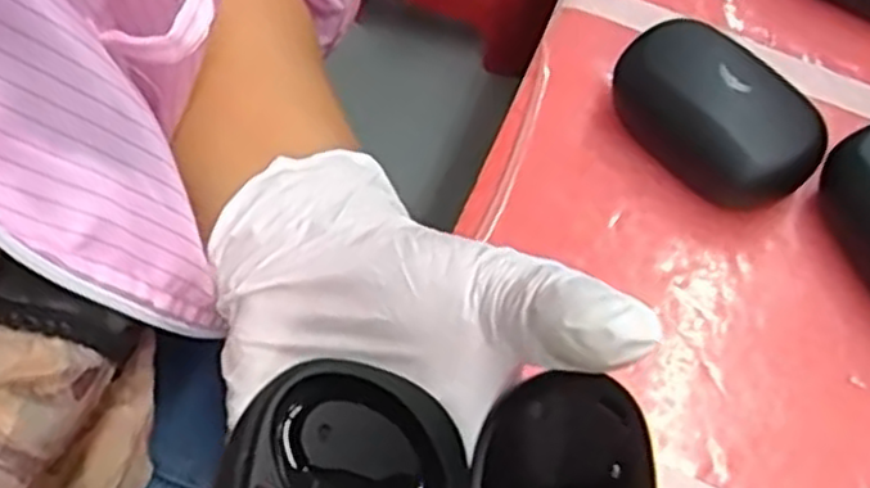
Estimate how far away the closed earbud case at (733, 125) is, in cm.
36.2
